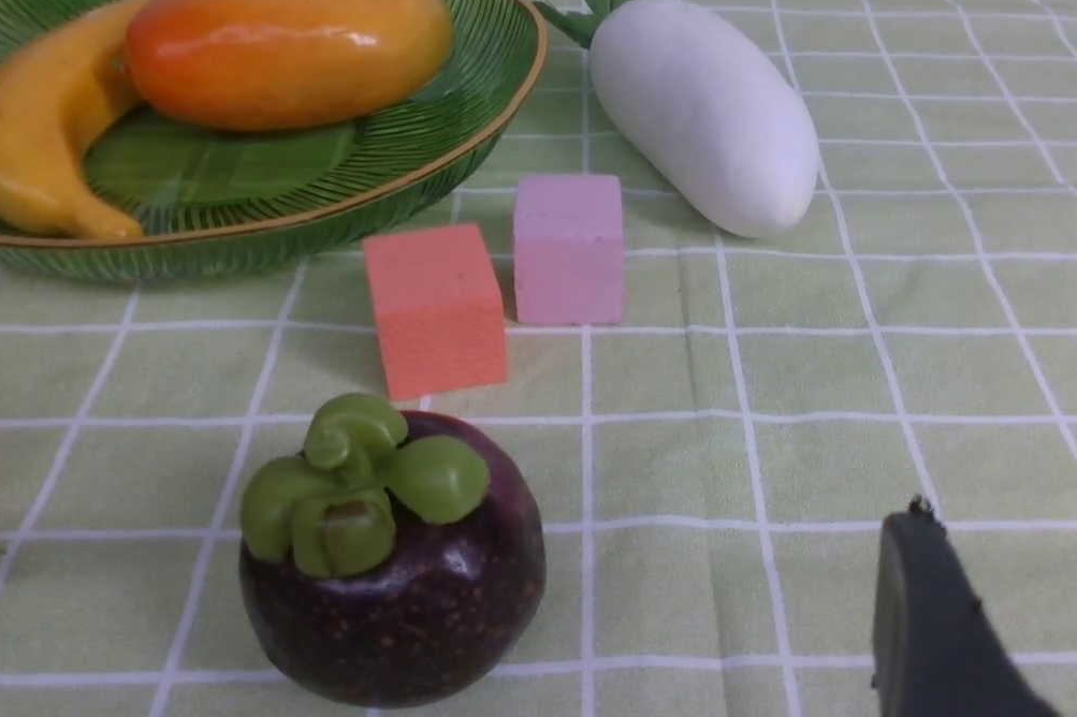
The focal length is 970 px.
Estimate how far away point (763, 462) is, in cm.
27.7
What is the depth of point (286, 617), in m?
0.19
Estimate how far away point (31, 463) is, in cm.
26.7
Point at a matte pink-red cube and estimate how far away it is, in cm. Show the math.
Location: (566, 216)
Opposite edges: (567, 175), (571, 324)
Apparent size = √((571 - 567)² + (324 - 175)²) = 149 px
Real size ≈ 4.8 cm
Depth = focal length × real size / apparent size = 970 × 4.8 / 149 = 31.2 cm
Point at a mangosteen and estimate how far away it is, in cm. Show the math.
Location: (390, 516)
Opposite edges: (285, 456), (496, 664)
Apparent size = √((496 - 285)² + (664 - 456)²) = 296 px
Real size ≈ 6.3 cm
Depth = focal length × real size / apparent size = 970 × 6.3 / 296 = 20.6 cm
